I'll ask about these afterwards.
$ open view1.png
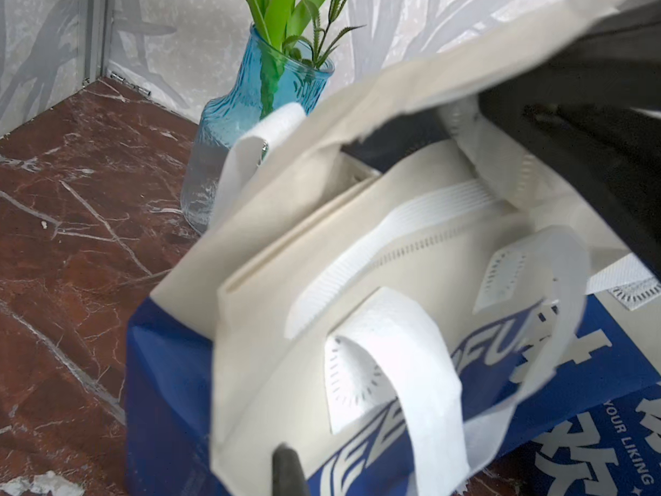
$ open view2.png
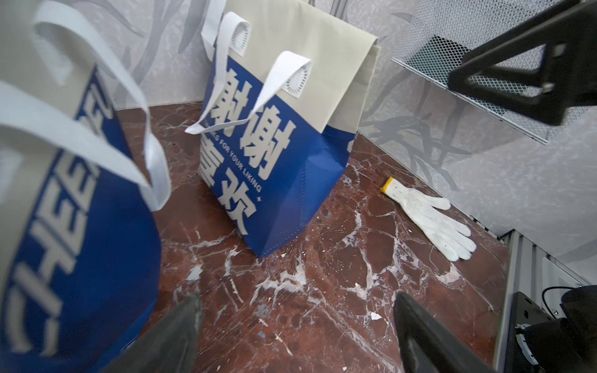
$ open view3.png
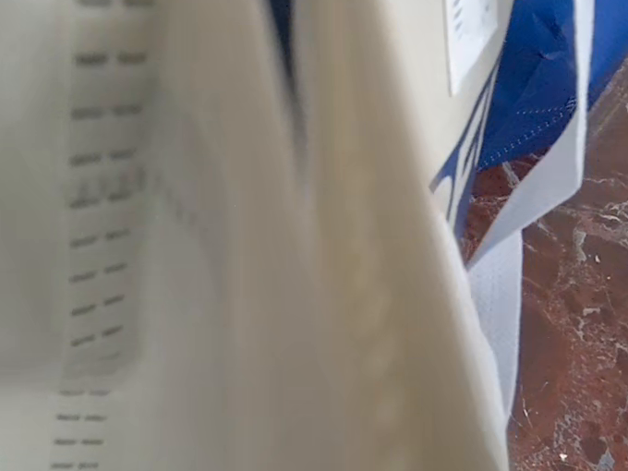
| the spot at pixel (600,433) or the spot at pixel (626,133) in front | The spot at pixel (600,433). |
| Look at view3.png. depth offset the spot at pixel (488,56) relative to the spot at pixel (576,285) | -28.9cm. |
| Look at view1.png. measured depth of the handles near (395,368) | 9.7cm. |
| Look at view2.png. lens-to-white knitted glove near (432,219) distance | 46.4cm. |
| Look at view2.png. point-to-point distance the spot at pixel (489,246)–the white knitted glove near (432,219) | 14.4cm. |
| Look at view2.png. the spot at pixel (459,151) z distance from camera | 57.3cm. |
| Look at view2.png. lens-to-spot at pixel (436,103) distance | 57.6cm. |
